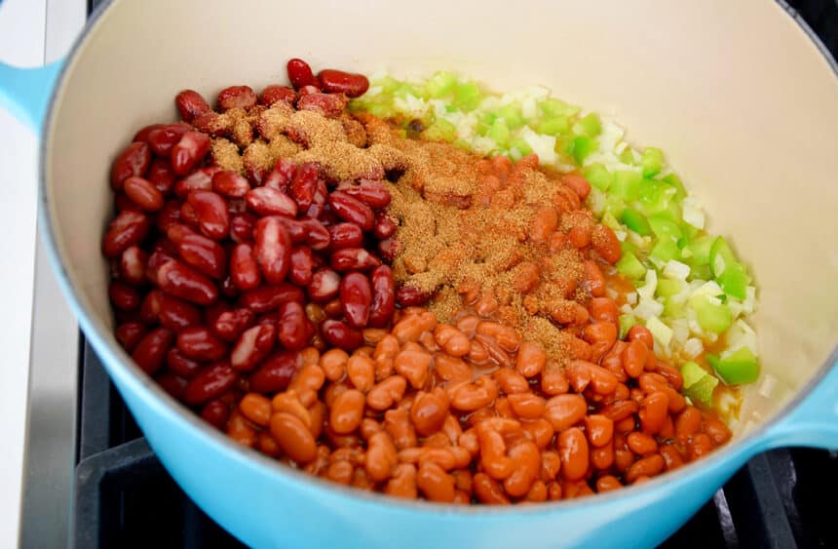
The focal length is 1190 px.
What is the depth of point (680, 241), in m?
0.43
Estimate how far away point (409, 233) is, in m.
0.40
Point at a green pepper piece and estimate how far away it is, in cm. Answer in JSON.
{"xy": [737, 367], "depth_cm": 39.3}
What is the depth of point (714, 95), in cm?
42.3
